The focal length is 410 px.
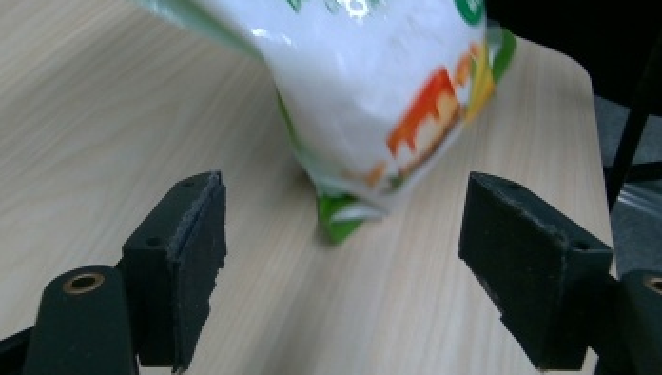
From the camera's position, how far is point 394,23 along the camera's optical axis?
145 mm

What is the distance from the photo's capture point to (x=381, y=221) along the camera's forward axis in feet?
0.64

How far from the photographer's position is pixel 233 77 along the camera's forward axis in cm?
23.1

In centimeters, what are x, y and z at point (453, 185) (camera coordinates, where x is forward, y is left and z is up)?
(21.9, -6.4, 0.1)

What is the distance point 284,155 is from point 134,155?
0.07 m

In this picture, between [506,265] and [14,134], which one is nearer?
[506,265]

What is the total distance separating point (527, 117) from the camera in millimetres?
271

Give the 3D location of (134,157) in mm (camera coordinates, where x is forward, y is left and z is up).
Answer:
(184, 91, 14)

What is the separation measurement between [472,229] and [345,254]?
8.5 cm

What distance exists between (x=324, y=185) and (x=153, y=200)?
0.246 ft

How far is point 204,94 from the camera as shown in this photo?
219mm

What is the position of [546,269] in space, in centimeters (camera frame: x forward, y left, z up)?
(7.6, -3.8, -1.4)

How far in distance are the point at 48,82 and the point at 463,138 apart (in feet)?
0.74

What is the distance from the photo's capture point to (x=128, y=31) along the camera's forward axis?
0.774 ft

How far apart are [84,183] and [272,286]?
92 millimetres

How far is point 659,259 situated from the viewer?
1.12 meters

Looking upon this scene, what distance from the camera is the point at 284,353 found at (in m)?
0.15

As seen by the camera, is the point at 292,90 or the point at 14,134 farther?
the point at 14,134

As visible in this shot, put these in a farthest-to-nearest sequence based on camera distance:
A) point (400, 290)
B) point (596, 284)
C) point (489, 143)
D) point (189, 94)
point (489, 143), point (189, 94), point (400, 290), point (596, 284)

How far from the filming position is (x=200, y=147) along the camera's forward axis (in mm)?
197

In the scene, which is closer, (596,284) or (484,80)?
(596,284)

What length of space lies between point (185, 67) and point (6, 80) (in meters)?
0.09

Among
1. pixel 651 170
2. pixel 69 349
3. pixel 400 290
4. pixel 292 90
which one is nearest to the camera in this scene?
pixel 69 349
